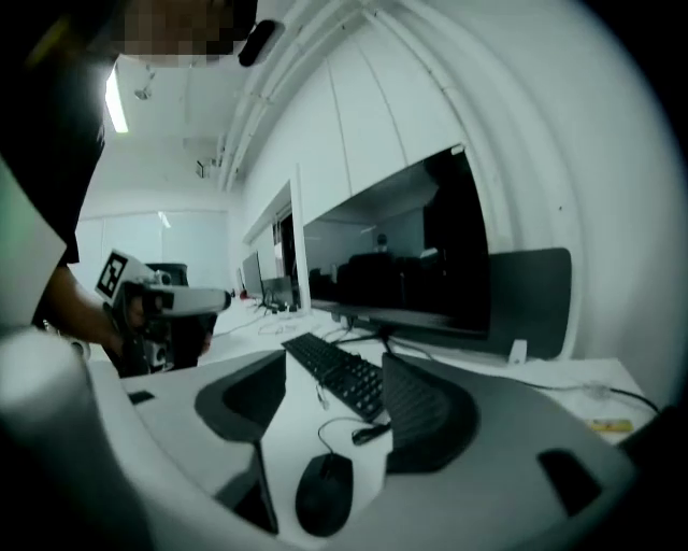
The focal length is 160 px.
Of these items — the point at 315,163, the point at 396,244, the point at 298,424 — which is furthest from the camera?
the point at 315,163

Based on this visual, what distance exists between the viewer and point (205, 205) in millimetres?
2350

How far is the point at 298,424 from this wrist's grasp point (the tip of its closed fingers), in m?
0.258

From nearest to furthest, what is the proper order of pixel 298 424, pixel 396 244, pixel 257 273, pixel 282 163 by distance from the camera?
pixel 298 424 < pixel 396 244 < pixel 257 273 < pixel 282 163

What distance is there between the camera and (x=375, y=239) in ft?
1.355

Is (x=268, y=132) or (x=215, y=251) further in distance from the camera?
(x=215, y=251)

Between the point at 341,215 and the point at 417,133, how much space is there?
0.457 m

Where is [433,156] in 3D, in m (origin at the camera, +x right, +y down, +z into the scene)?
(0.196, -0.241, 0.263)

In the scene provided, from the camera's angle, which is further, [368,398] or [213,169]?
[213,169]

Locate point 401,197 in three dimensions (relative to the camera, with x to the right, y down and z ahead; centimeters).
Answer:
(14.5, -17.6, 33.9)

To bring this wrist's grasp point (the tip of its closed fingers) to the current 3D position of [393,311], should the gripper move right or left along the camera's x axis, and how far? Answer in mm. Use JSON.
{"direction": "right", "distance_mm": 146}

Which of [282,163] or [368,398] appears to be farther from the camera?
[282,163]

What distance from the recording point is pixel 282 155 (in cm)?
132.3

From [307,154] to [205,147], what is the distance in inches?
112.36

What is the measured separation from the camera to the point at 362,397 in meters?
0.259

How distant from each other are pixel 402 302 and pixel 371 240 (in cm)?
17.9

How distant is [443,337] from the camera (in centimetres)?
39.5

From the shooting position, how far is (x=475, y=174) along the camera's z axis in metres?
0.218

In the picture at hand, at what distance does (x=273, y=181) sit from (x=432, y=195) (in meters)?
1.692

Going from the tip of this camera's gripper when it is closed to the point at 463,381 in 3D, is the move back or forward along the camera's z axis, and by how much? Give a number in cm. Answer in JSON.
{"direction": "back", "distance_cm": 6.1}

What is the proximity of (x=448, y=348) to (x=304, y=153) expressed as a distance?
1395 millimetres

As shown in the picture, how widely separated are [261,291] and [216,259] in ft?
6.934

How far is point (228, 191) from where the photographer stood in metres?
2.583

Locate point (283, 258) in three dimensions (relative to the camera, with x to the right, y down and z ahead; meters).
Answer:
(-0.652, -0.185, 1.884)

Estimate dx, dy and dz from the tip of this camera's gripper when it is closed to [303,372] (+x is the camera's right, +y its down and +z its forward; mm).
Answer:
(-85, 212, 290)

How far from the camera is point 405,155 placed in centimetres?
52.9

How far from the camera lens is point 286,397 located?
302mm
